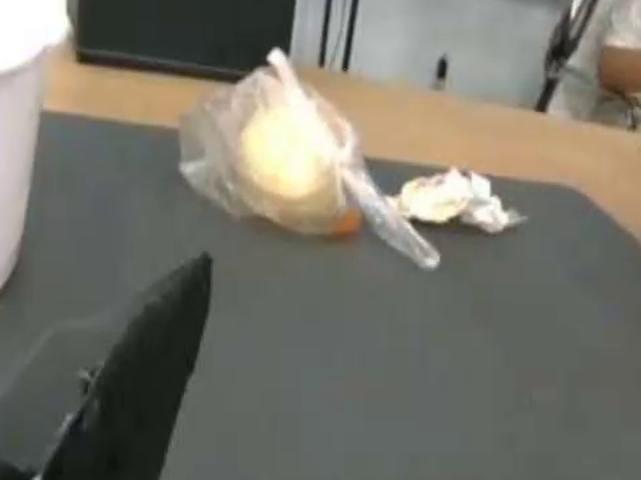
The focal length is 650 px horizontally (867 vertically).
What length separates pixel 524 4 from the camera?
340.2 centimetres

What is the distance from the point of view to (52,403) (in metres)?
0.087

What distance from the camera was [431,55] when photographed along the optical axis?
132.84 inches

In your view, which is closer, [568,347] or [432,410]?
[432,410]

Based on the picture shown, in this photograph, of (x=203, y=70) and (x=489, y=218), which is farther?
(x=203, y=70)

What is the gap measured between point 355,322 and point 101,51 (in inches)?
14.83

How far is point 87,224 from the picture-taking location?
376 mm

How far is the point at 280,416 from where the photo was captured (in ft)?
0.922

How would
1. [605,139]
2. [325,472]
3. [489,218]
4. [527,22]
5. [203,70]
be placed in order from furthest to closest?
1. [527,22]
2. [605,139]
3. [203,70]
4. [489,218]
5. [325,472]

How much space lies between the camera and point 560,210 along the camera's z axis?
0.576 m

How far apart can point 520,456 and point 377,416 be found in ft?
0.224

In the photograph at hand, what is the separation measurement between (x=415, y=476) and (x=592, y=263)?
294mm

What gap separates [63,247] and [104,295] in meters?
0.044

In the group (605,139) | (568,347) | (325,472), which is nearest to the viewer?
(325,472)

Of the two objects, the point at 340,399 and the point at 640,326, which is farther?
the point at 640,326

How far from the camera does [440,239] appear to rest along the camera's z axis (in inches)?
18.14

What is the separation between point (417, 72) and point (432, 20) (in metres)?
0.207

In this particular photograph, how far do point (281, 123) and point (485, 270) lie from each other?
15.5 centimetres

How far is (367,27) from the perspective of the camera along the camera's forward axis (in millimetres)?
3221

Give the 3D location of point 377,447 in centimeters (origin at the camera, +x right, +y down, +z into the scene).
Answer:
(2.5, 6.8, 27.7)

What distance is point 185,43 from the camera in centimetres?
64.6

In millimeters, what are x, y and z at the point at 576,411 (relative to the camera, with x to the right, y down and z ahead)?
(135, 68, 324)

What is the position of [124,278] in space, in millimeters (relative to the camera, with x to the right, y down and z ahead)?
(-98, 15, 342)
